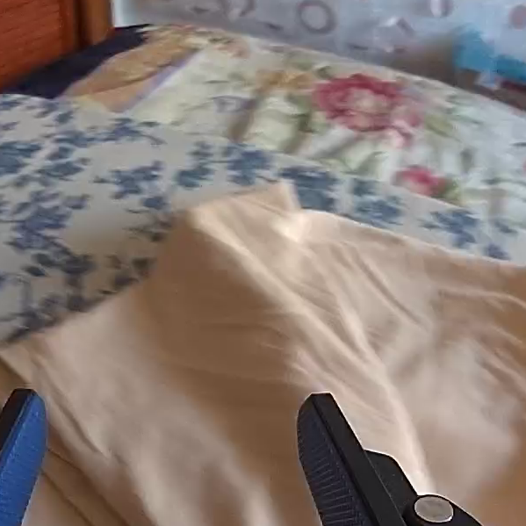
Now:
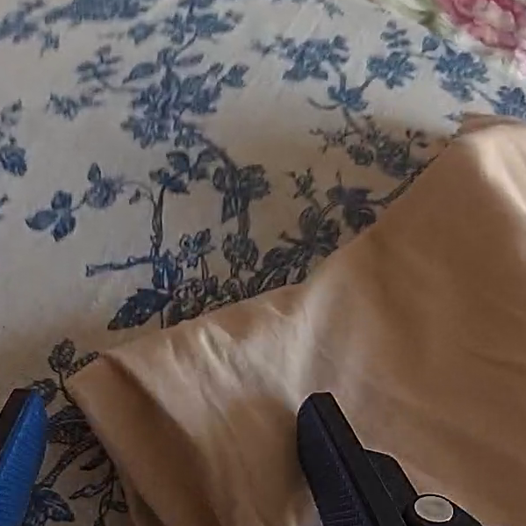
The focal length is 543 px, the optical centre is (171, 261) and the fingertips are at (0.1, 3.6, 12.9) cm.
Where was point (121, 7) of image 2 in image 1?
[8, 165]
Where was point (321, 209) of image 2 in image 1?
[127, 272]
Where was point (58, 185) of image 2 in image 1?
out of view
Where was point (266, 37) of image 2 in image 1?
[104, 172]
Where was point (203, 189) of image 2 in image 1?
[55, 272]
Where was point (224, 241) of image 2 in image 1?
[66, 298]
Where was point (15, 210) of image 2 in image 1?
out of view
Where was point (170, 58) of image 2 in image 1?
[39, 197]
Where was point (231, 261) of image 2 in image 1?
[70, 308]
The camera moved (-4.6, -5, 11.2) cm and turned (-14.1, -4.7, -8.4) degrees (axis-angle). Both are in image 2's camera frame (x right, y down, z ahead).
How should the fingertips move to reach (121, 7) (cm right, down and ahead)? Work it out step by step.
Same point in image 1: (8, 165)
Lens distortion: too large to triangulate
Estimated depth ≈ 25.7 cm
Right of the camera ≈ -2.5 cm
Down from the camera ≈ -13.1 cm
From the fingertips = (right, down, depth) − fingertips = (-2.5, -13.1, 25.7) − (0.1, 3.6, 12.9) = (-2.6, -16.7, 12.8) cm
If I closed now, would that point be between the fingertips? no
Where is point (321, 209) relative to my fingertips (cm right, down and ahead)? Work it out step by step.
Same point in image 1: (127, 272)
Lens distortion: small
Without the rotation = (127, 272) rotated by (14.1, 4.7, 8.4) degrees = (180, 133)
Parallax in x = 180 − 321 = -141 px
Pixels from centre = 180 − 171 = 9 px
Depth = (focal length × move right − pixels from centre × move ahead) / parallax = (543 × (-4.6) − 9 × 11.2) / (-141) = (-2497.8 − 100.8) / (-141) = -2598.6 / (-141) = 18.4 cm
Right of the camera ≈ 5.3 cm
Down from the camera ≈ -1.8 cm
From the fingertips = (right, down, depth) − fingertips = (5.3, -1.8, 18.4) − (0.1, 3.6, 12.9) = (5.2, -5.4, 5.5) cm
If I closed now, would that point be between the fingertips? no
